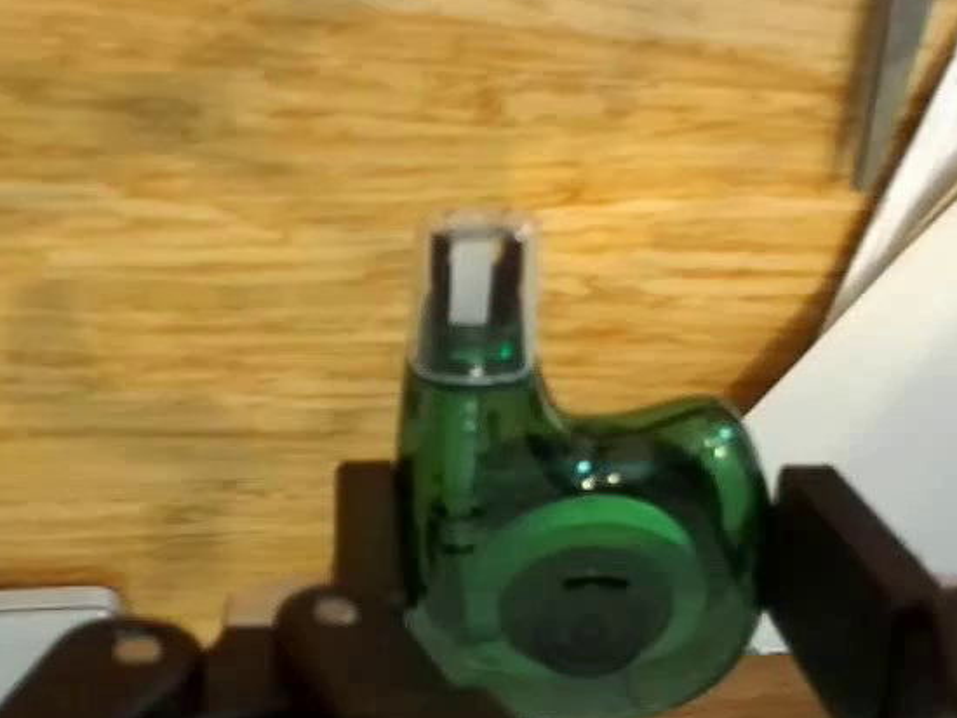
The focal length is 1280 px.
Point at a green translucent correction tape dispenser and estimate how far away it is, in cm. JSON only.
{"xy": [583, 518], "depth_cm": 15.3}
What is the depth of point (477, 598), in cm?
15.7
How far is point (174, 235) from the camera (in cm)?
27.5
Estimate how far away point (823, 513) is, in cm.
14.8
